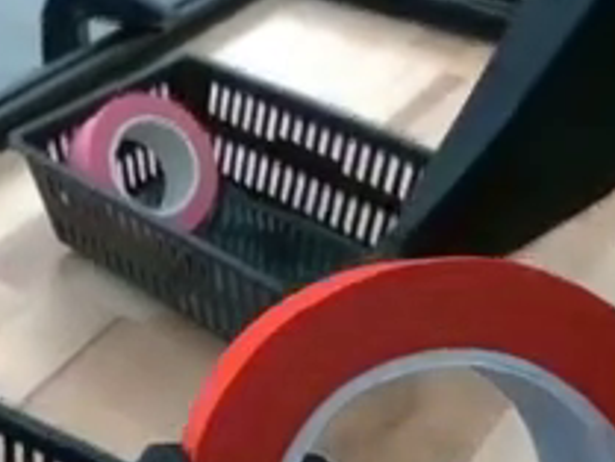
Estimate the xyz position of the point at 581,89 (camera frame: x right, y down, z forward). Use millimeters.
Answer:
(35, -18, 135)

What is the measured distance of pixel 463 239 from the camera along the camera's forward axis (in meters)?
0.130

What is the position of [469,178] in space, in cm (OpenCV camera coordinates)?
(2.0, -0.6, 12.6)

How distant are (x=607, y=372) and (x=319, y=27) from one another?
1.729 ft

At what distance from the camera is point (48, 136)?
0.390m

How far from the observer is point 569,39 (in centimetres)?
13.0

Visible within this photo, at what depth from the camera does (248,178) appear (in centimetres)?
44.9

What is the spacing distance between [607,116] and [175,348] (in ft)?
0.821

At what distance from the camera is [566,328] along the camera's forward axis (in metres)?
0.105

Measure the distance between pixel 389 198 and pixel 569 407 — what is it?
12.02 inches

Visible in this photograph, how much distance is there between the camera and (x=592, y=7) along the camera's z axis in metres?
0.131

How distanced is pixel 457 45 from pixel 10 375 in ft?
1.198

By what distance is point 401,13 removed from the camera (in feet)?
2.067

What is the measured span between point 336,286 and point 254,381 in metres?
0.013

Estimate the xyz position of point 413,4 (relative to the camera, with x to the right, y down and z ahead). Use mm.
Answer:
(62, -139, 625)

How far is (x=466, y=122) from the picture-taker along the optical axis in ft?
0.430

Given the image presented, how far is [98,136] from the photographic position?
1.263 feet
